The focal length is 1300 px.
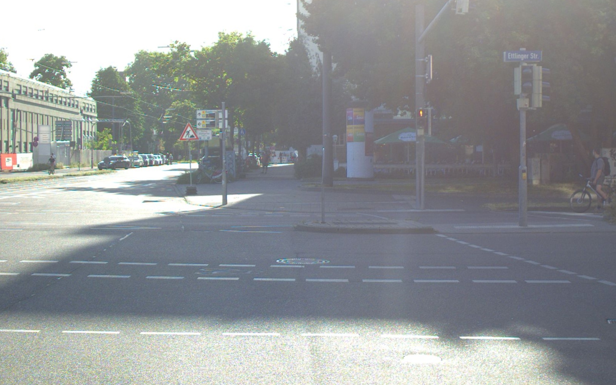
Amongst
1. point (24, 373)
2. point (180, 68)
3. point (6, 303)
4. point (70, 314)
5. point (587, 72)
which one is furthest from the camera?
point (180, 68)

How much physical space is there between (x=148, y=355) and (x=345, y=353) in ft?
5.22

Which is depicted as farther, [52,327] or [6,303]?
[6,303]

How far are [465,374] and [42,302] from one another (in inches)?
222

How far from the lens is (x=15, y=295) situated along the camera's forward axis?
14270 millimetres

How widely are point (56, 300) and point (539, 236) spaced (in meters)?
12.0

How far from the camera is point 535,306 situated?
14116 millimetres

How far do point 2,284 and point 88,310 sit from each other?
2.74m

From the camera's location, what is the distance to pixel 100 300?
14.0 meters

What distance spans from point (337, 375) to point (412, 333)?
2434 millimetres

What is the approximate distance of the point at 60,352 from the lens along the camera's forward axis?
10277 millimetres

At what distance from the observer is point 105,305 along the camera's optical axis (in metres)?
13.5

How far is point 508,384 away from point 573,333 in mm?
2757

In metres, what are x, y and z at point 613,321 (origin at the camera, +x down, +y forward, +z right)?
(1.27, 12.90, 3.02)

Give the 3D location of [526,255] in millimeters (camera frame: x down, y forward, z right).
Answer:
(960, 20045, 3360)

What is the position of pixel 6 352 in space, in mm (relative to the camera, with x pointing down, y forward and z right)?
(1255, 10296, -2379)

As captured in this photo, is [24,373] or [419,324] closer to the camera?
[24,373]

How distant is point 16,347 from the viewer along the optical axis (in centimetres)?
1055

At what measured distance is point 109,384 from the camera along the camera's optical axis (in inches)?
353

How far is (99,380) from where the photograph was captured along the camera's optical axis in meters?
9.13

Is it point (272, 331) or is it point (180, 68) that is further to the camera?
point (180, 68)

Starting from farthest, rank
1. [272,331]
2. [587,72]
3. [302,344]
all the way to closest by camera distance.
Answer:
[587,72] > [272,331] > [302,344]

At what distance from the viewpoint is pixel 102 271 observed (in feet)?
56.0
